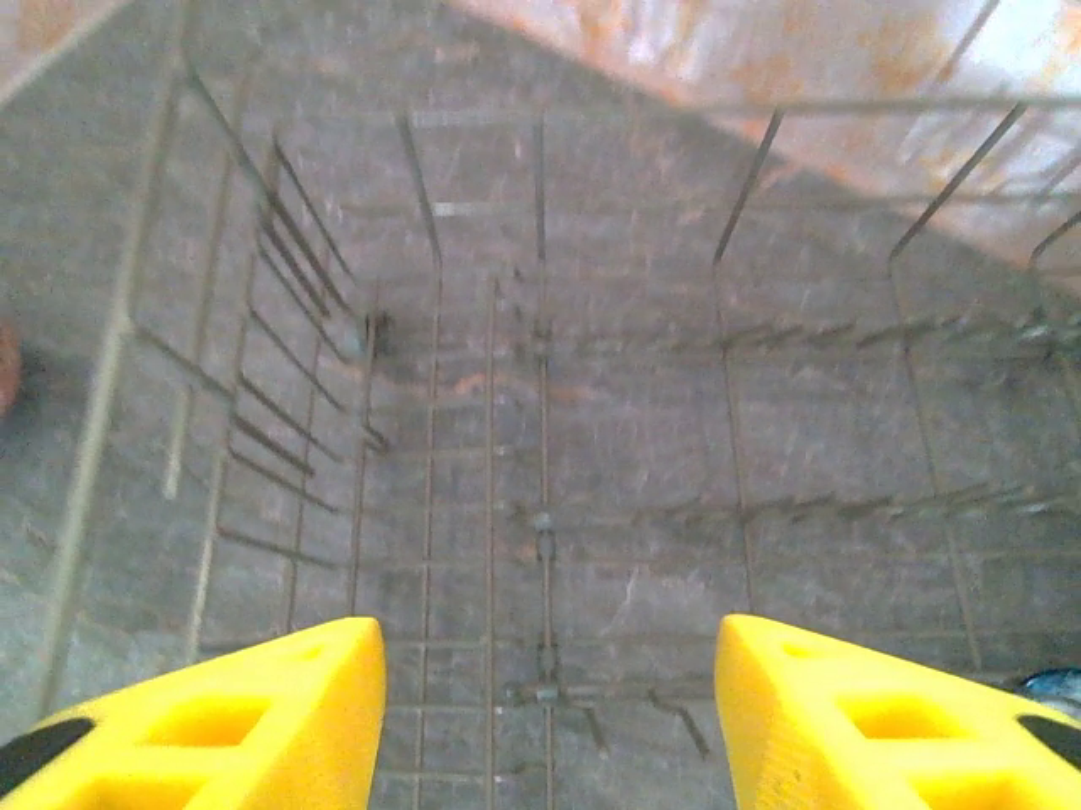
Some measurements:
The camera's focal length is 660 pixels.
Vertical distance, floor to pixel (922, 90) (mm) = 80
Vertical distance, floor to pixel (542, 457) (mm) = 0
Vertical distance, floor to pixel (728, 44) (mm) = 55
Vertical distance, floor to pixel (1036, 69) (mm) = 117
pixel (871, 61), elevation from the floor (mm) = 85
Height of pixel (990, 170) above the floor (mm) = 49
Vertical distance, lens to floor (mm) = 394
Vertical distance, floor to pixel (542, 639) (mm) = 0
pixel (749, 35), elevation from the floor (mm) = 68
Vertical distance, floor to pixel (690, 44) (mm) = 43
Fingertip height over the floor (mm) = 294
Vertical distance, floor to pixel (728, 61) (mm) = 44
